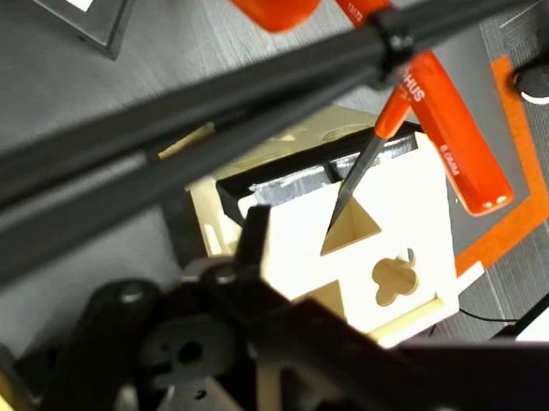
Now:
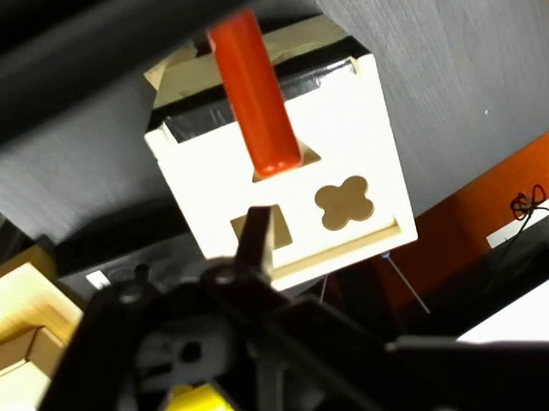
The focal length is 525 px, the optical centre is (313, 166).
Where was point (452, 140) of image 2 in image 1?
hidden
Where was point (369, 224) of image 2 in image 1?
[414, 298]
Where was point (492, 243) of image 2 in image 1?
hidden
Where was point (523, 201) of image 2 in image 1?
hidden
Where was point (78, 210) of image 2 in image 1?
[55, 311]
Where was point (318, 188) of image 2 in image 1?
[376, 261]
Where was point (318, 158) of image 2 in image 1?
[379, 230]
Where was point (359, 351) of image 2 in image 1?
on the gripper
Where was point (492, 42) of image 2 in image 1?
hidden
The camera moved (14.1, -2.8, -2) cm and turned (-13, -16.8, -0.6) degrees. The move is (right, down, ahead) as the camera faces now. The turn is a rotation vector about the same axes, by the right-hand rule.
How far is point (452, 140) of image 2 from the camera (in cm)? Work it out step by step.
Match in image 1: hidden, so can't triangulate
Depth by eye ≈ 51.3 cm
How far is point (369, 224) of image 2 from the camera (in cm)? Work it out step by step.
Match in image 1: (414, 298)
Lens distortion: small
Without the rotation = (414, 298) rotated by (13, 16.8, 0.6) degrees = (582, 185)
Parallax in x = 582 - 369 = 213 px
Pixels from centre = 582 - 313 = 269 px
Depth = (focal length × move right - pixels from centre × move ahead) / parallax = (525 × 14.1 - 269 × (-2)) / 213 = (7402.5 - (-538)) / 213 = 7940.5 / 213 = 37.3 cm
